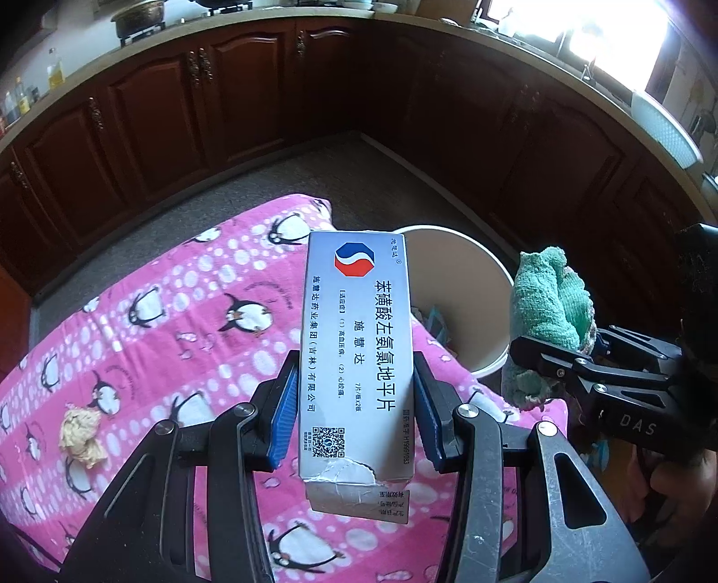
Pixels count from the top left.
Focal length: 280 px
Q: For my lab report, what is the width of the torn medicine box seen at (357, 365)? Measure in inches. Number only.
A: 1.7
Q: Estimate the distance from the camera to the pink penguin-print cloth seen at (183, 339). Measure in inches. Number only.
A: 9.1
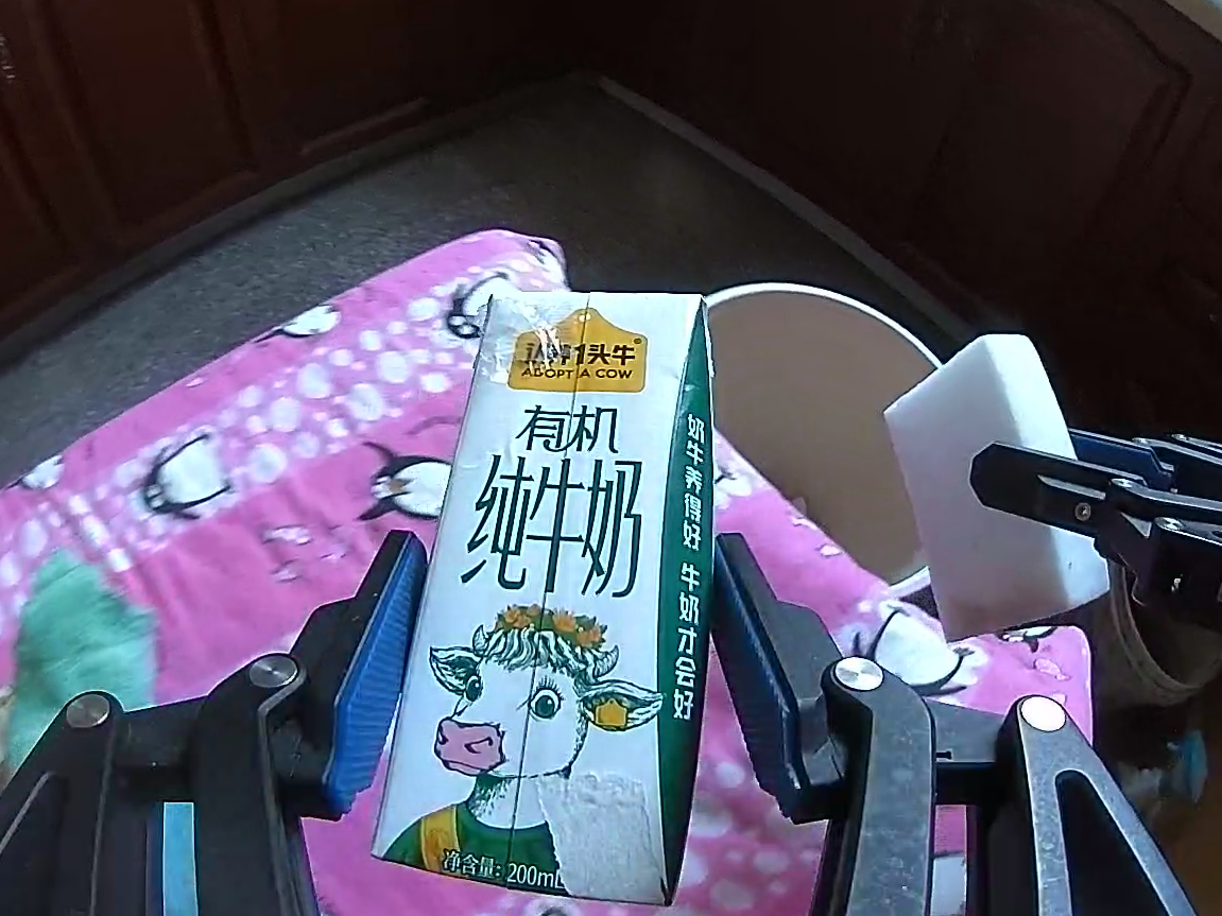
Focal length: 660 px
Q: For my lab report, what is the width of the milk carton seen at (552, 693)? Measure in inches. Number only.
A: 1.8
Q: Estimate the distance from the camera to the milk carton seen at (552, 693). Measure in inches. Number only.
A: 3.6
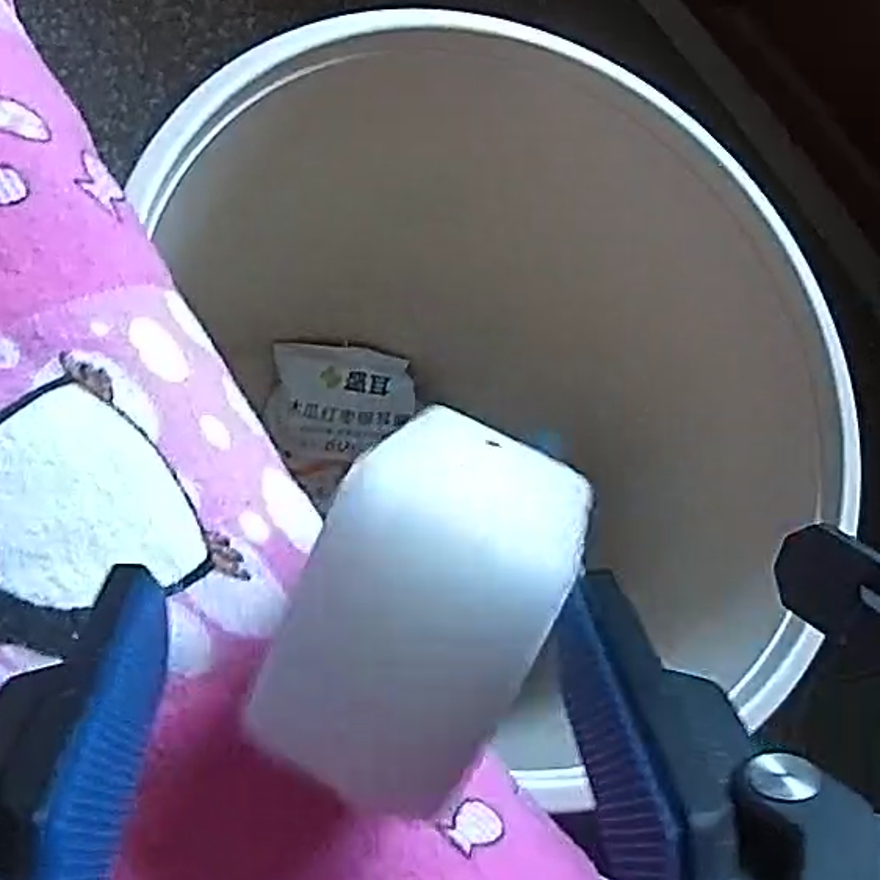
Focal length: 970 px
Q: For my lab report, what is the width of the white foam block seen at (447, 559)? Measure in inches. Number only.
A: 1.1
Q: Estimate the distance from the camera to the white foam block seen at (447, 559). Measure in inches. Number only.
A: 4.2
